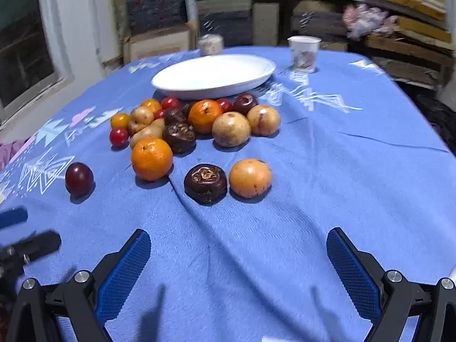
Between the dark red plum and the can, what's closest to the camera?
(1) the can
(2) the dark red plum
2
If I'm looking through this camera, how far away is the paper cup?
(1) 0.23m
(2) 0.44m
2
Which is the far one, the large orange or the white plate?
(1) the white plate
(2) the large orange
1
For my lab report, what is the width of the dark brown fruit at pixel (205, 183)?
(1) 0.04m
(2) 0.08m
(3) 0.25m
(4) 0.14m
1
Could you tell me whether the small orange fruit at pixel (251, 177) would fit into a gap 0.05m wide?
(1) No
(2) Yes
2
If I drew a straight line from the large orange at pixel (152, 159) to the can at pixel (210, 45), how long would it be?
(1) 0.43m
(2) 0.25m
1
